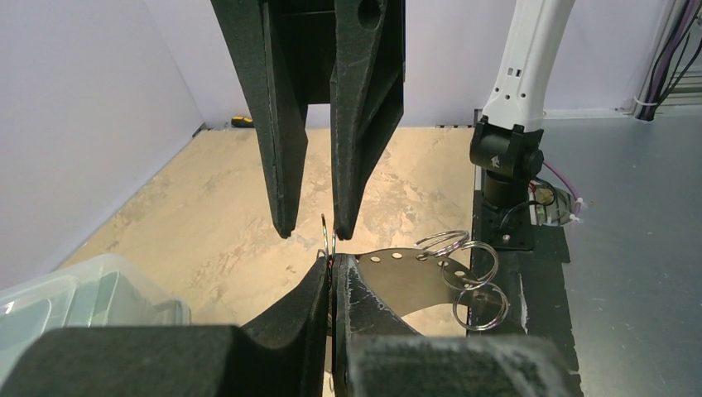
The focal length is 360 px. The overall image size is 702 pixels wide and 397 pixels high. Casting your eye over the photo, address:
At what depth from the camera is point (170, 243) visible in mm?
635

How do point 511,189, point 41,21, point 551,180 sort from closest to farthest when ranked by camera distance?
point 511,189 < point 551,180 < point 41,21

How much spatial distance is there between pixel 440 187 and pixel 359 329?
1.862 ft

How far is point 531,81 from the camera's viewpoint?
41.2 cm

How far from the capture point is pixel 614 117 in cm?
68.4

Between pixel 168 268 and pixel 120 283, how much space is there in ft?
0.959

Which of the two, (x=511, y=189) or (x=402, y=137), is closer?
(x=511, y=189)

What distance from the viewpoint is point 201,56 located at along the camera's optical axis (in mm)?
879

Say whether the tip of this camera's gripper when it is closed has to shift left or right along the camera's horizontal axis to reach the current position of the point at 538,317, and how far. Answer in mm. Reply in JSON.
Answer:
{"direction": "right", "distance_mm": 222}

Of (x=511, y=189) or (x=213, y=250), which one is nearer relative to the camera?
(x=511, y=189)

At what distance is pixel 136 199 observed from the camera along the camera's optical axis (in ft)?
2.498

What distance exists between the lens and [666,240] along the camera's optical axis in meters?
0.462

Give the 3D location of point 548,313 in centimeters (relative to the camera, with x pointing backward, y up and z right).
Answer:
(-41.6, -13.1, 22.6)

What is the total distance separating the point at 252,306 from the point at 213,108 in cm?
67.6

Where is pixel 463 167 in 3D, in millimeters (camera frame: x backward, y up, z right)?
(-654, 63, 198)

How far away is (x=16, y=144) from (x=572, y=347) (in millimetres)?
874

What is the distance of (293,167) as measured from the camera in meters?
0.140

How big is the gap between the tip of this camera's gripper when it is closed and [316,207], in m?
0.493

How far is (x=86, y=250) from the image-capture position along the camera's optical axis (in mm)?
661

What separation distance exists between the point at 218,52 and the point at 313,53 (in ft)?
2.703

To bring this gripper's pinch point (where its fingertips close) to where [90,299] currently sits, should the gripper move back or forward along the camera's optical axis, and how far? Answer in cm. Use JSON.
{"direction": "forward", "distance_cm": 13.0}

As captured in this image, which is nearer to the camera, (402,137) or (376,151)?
(376,151)

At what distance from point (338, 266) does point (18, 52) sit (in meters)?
0.775

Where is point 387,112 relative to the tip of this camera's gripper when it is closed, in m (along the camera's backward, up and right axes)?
(-0.018, 0.066, 0.023)

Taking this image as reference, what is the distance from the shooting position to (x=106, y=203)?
29.45 inches

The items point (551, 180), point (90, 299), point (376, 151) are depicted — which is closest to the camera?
point (376, 151)

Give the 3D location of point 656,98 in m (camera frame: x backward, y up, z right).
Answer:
(-0.638, 0.188, 0.544)
